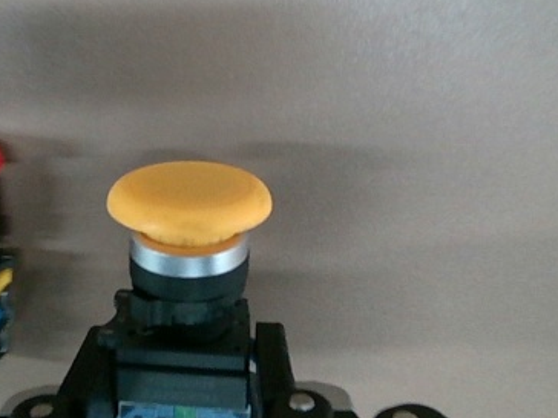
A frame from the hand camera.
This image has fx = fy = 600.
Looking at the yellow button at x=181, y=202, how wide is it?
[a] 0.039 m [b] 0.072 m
a
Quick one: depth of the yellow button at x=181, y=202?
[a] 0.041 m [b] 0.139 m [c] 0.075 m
b
